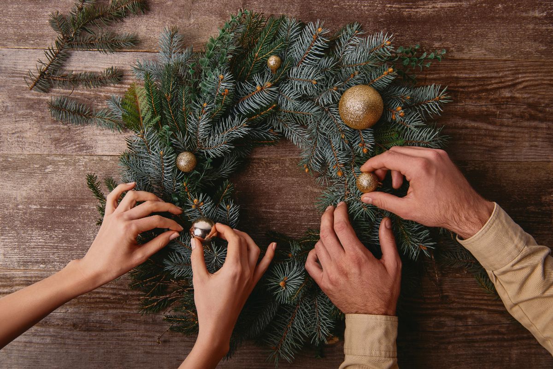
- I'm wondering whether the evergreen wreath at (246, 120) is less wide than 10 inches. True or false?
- False.
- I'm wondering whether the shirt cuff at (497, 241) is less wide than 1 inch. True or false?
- False.
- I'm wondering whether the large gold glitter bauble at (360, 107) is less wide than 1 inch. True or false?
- False.
